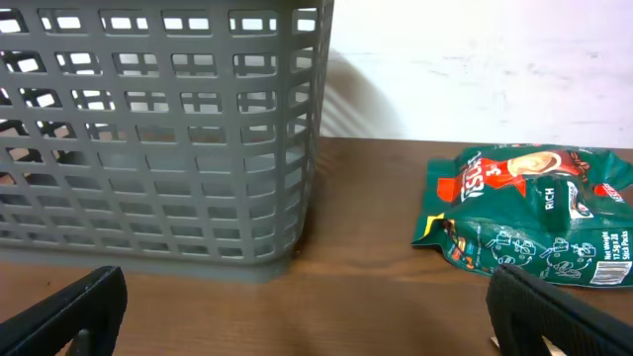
The coffee bag at pixel (534,227) appears at a camera distance of 28.9 cm.
Between the spot at (56,328) and the spot at (528,74), the more distant from the lens is the spot at (528,74).
The photo places the spot at (462,166) at a depth of 43.4 cm.
